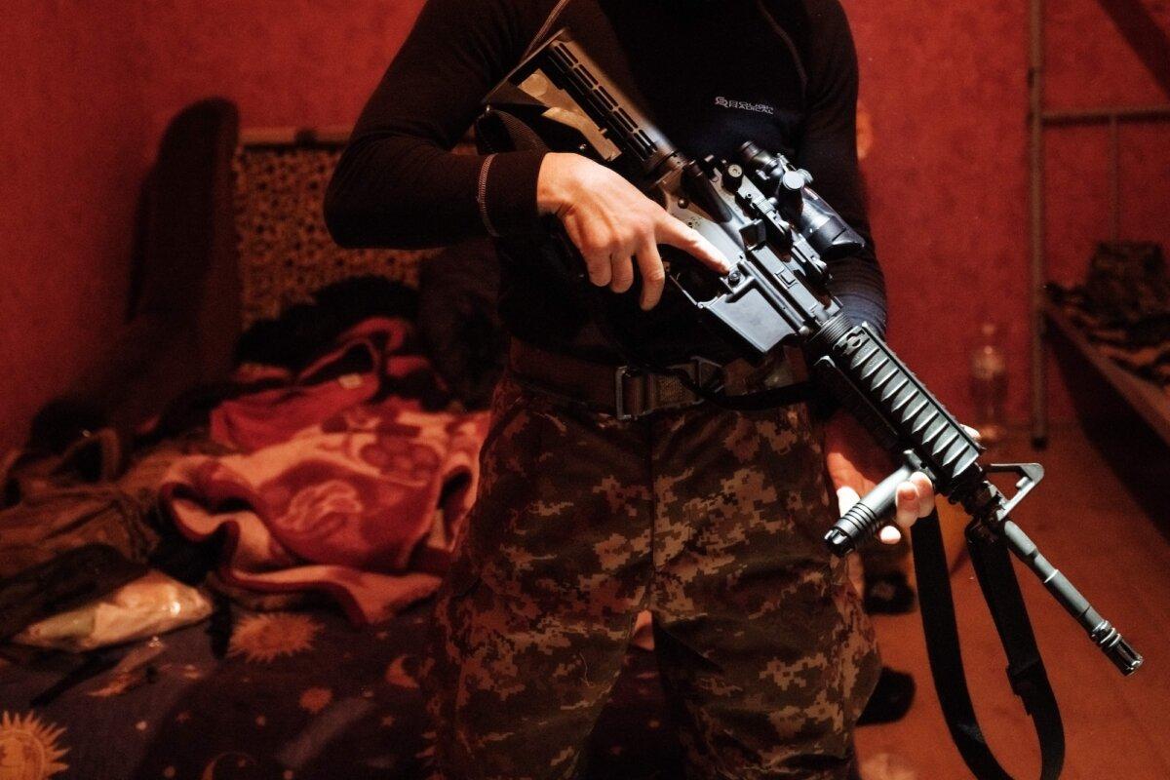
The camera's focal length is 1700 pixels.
**Length of the plastic bag (longest side)? A rough figure will do.**
0.3 m

**Depth reading at the red floral blanket at (335, 485)? A rough figure will do.**
3.2 m

**0.022 m wide hole, the black belt pass or not**
No

